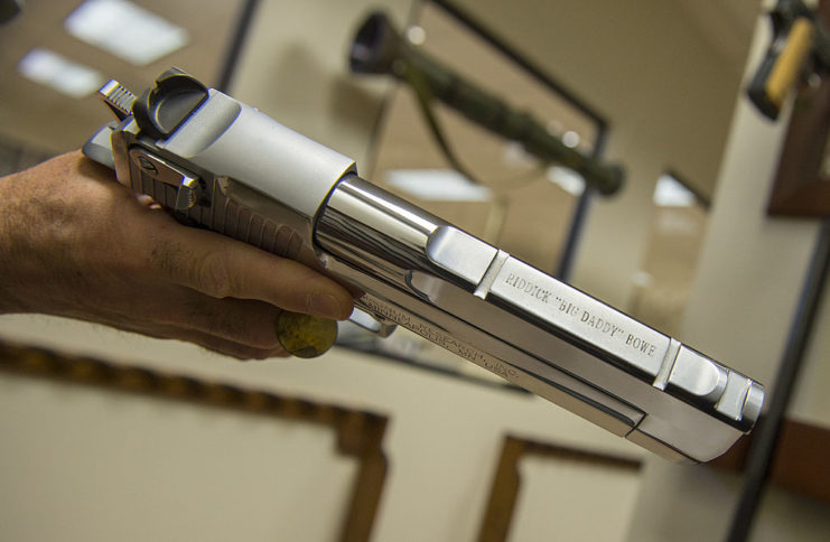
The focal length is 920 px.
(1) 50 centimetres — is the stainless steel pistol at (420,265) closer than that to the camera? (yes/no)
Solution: Yes.
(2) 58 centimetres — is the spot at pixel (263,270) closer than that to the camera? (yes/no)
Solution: Yes.
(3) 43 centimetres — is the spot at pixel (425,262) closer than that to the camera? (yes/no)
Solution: Yes.
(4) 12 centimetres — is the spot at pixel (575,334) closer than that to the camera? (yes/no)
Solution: No.
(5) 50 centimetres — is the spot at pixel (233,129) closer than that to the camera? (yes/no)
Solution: Yes.
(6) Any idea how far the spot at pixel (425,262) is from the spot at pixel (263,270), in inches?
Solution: 3.0 inches.
